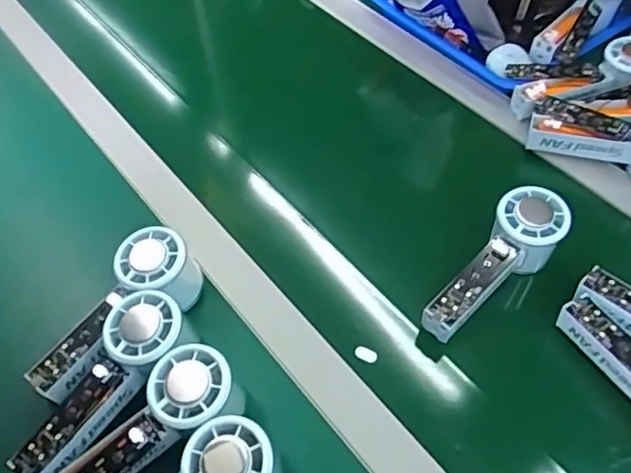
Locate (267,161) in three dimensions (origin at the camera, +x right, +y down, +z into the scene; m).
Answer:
(-0.120, -0.188, 1.426)

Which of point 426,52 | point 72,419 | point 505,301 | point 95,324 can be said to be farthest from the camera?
point 426,52

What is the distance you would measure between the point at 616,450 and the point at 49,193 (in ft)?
1.980

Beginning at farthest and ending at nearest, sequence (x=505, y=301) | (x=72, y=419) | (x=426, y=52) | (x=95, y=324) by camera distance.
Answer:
(x=426, y=52) > (x=505, y=301) > (x=95, y=324) > (x=72, y=419)

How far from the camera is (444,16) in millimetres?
627

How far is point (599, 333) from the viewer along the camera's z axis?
0.440 meters

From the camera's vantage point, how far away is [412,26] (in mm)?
688

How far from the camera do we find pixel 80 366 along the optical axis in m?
0.433

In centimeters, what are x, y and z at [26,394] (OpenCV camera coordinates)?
(-24.8, 13.6, 48.9)

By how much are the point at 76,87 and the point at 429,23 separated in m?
0.421

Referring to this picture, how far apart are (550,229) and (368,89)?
396 mm

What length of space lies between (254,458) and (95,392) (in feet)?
0.422

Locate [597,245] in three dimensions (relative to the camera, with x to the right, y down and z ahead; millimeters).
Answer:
(304, 10, 617)

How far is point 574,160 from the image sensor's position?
22.76 inches

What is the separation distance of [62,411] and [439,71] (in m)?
0.527

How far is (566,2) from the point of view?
0.675 m

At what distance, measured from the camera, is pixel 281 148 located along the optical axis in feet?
4.515

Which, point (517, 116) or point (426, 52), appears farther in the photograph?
point (426, 52)

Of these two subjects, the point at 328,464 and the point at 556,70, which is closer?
the point at 328,464

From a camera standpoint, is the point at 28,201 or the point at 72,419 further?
the point at 28,201

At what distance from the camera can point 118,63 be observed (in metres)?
1.786

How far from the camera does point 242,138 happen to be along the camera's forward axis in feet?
4.730

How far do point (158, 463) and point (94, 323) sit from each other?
0.117m
